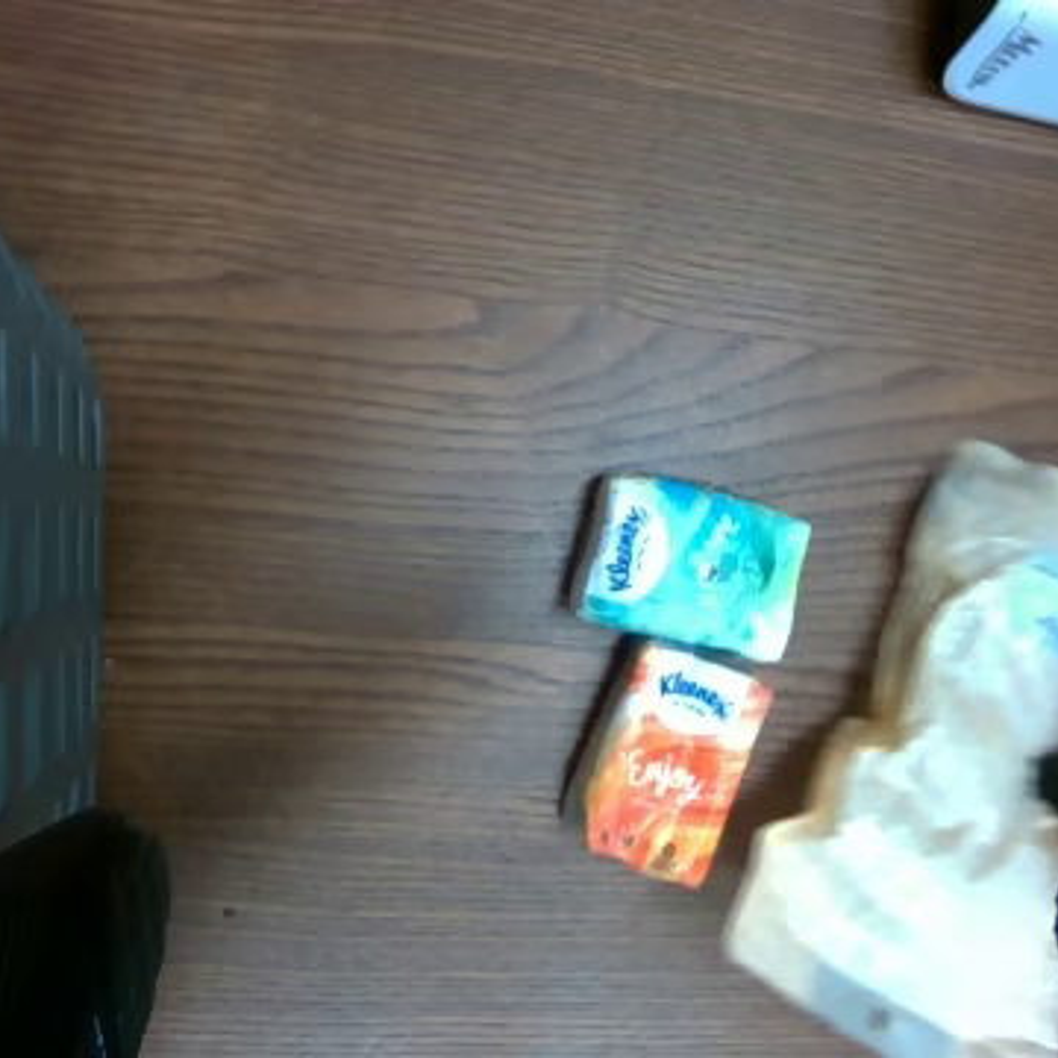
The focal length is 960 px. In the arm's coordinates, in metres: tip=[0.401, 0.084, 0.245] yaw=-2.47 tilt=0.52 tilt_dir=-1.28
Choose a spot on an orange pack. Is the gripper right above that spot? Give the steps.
Orange pack: at (668, 759)
Spot straight below the gripper: (456, 639)
Offset right in the image ≈ 0.071 m
Offset up in the image ≈ -0.040 m
Image right, in the arm's axes = (cos(yaw), sin(yaw)) = (cos(-2.47), sin(-2.47)) = (-0.783, -0.622)
Image up, in the arm's axes = (-sin(yaw), cos(yaw)) = (0.622, -0.783)
Move = offset right × image right + offset up × image up = 0.071 × (-0.783, -0.622) + (-0.040) × (0.622, -0.783) = (-0.080, -0.013) m
Target = tip + move = (0.401, 0.084) + (-0.080, -0.013) = (0.321, 0.071) m
Distance to move = √((-0.080)² + (-0.013)²) = 0.081 m
Lined up (within 0.02 m)? 0.081 ≥ 0.02, so no
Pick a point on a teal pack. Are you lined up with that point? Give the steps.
Teal pack: at (689, 574)
Spot straight below the gripper: (456, 639)
Offset right in the image ≈ 0.077 m
Offset up in the image ≈ 0.024 m
Image right, in the arm's axes = (cos(yaw), sin(yaw)) = (cos(-2.47), sin(-2.47)) = (-0.783, -0.622)
Image up, in the arm's axes = (-sin(yaw), cos(yaw)) = (0.622, -0.783)
Move = offset right × image right + offset up × image up = 0.077 × (-0.783, -0.622) + 0.024 × (0.622, -0.783) = (-0.045, -0.067) m
Target = tip + move = (0.401, 0.084) + (-0.045, -0.067) = (0.356, 0.017) m
Distance to move = √((-0.045)² + (-0.067)²) = 0.081 m
Lined up (within 0.02 m)? 0.081 ≥ 0.02, so no
